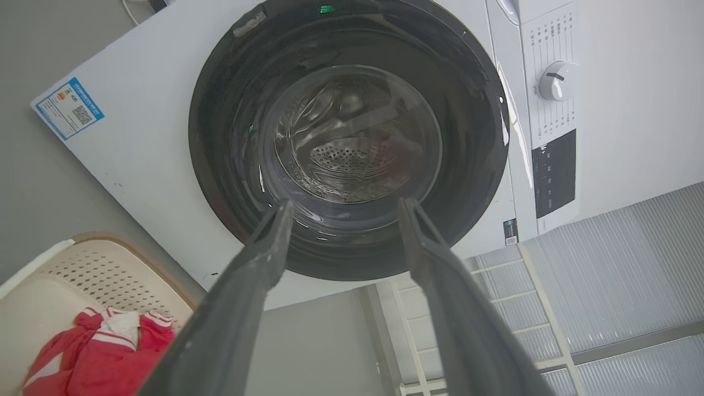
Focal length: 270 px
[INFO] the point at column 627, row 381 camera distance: 138 cm
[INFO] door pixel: column 346, row 137
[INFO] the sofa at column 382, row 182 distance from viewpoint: No sofa visible
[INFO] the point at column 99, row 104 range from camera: 42 cm
